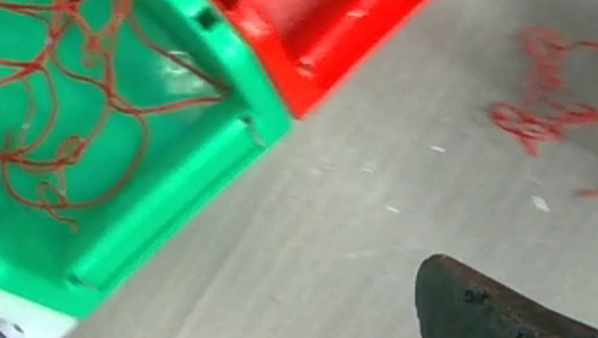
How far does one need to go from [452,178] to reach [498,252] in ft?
0.143

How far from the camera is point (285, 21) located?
0.326 metres

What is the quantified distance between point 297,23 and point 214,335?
0.482 ft

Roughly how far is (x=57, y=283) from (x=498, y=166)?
0.684 ft

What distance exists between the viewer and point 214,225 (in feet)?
1.109

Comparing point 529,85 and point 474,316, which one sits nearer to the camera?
point 474,316

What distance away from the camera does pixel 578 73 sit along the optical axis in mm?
365

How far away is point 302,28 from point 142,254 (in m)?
0.116

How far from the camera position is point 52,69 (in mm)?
311

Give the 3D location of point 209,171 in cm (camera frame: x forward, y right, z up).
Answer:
(29.6, -3.6, -0.1)

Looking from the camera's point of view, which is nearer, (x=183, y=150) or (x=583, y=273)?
(x=183, y=150)

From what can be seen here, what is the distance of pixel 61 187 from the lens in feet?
1.039

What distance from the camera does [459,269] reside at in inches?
5.16

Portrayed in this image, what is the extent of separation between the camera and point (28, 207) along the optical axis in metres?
0.312

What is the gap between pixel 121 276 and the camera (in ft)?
0.979

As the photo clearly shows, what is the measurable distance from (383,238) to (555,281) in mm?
89

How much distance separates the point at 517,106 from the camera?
36.0cm

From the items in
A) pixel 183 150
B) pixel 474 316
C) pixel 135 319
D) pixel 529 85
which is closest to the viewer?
pixel 474 316

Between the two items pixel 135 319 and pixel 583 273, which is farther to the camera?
pixel 583 273

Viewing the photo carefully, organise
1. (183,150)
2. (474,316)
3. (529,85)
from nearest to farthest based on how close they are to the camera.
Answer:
1. (474,316)
2. (183,150)
3. (529,85)

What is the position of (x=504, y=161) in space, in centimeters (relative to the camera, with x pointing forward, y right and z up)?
(36.3, 9.4, 0.4)

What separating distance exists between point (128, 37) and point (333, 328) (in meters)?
0.165

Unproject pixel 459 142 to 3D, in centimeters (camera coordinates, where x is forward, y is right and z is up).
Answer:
(35.7, 7.2, 1.2)
